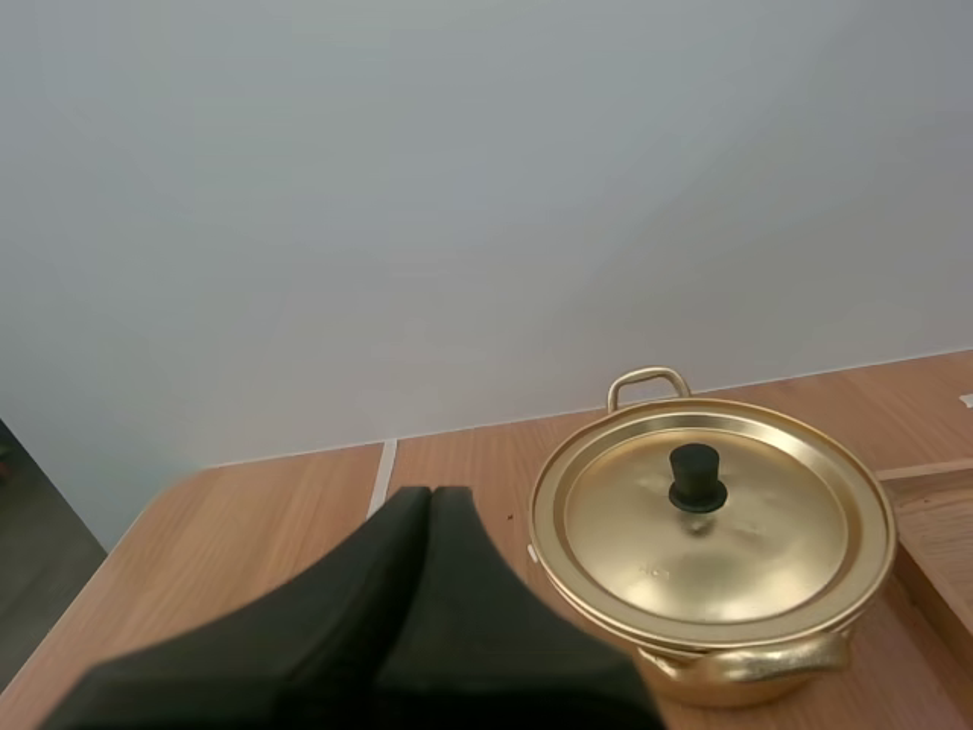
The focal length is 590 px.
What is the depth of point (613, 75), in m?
0.383
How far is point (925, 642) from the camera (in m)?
0.285
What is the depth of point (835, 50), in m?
0.375
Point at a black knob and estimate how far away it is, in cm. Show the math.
Location: (697, 490)
Endpoints: (697, 444), (697, 511)
Span in pixels = 511 - 444 = 67 px
True span: about 3.2 cm
Depth = focal length * true span / span in pixels = 590 * 3.2 / 67 = 28.2 cm
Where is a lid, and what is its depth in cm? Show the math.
Location: (701, 523)
Endpoints: (548, 464), (873, 592)
Span in pixels = sqrt((873 - 548)^2 + (592 - 464)^2) = 349 px
True span: about 16.6 cm
Depth = focal length * true span / span in pixels = 590 * 16.6 / 349 = 28.1 cm
